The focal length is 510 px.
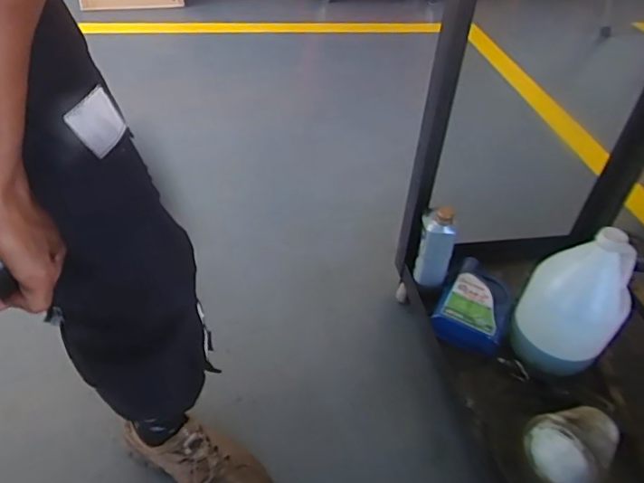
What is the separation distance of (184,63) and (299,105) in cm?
64.0

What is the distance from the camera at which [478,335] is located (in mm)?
962

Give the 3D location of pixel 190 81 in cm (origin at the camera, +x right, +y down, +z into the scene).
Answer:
(-61.1, -74.1, 235.5)

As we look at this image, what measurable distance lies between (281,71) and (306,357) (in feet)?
4.905

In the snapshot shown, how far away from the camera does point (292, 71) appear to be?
2230 mm

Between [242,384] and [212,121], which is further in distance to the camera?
[212,121]

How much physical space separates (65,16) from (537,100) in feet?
6.296

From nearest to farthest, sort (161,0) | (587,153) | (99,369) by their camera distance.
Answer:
(99,369) → (587,153) → (161,0)

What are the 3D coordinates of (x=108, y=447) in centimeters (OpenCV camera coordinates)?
(-37.0, 35.5, 87.6)

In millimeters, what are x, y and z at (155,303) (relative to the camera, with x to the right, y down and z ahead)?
(-157, 58, 477)

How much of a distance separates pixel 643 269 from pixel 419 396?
0.618m

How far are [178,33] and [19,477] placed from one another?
2099 mm

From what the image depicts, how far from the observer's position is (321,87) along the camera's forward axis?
2109 mm

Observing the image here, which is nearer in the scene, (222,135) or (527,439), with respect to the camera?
(527,439)

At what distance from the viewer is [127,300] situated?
461mm

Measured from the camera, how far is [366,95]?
192.8 cm

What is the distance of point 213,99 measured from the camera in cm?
232.8

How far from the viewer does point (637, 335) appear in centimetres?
110.3

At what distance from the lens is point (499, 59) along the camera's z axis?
2297 millimetres

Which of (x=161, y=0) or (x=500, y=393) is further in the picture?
(x=161, y=0)

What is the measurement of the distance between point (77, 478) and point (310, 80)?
1752 mm

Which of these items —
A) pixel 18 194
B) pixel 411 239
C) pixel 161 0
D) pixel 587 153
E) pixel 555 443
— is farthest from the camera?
pixel 161 0

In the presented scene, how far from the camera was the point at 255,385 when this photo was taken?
1.065m
